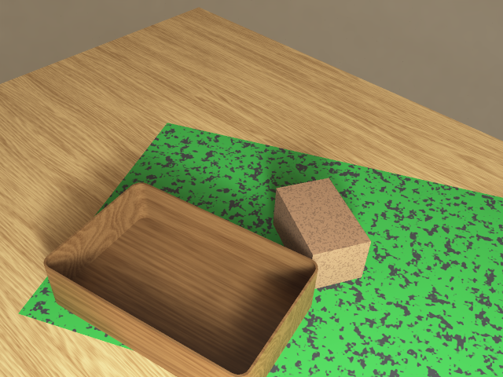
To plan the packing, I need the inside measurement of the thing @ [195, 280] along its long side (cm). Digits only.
21.4
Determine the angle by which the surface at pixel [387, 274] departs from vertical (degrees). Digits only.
90
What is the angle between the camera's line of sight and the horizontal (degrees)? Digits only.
41
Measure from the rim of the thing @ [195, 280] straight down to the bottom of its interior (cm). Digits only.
5.1
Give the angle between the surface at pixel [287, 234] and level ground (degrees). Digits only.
90
